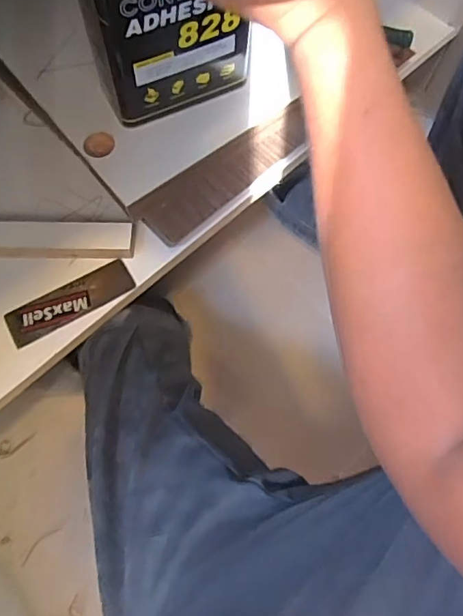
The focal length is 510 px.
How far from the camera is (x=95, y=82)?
1.943ft

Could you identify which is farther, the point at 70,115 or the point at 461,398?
the point at 70,115

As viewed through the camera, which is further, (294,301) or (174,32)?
(294,301)

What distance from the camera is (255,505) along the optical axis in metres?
0.350

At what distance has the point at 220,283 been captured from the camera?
2.269 ft

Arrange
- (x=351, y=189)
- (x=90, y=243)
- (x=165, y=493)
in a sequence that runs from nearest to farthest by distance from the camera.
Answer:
(x=351, y=189)
(x=165, y=493)
(x=90, y=243)

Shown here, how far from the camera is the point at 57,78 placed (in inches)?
24.09

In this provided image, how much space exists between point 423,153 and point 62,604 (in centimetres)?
56.5

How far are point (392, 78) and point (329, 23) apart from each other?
40mm

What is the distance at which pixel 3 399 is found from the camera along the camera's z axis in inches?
20.39

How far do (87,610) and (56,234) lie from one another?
1.283 feet

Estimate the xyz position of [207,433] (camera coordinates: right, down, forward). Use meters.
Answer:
(-0.018, 0.093, 0.413)

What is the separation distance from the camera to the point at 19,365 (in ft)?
1.725

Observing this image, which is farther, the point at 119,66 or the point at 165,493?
the point at 119,66

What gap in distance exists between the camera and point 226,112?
0.597 meters

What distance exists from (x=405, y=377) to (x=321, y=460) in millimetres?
390

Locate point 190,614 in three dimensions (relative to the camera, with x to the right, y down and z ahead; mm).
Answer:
(-22, 161, 298)

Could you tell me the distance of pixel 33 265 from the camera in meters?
0.558

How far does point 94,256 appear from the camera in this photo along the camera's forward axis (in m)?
0.558

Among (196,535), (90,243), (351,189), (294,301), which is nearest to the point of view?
(351,189)

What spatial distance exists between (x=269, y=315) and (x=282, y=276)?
5.9 cm

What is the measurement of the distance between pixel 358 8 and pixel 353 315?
0.482ft

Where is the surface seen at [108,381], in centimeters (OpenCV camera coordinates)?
(-11.9, 6.7, 51.5)
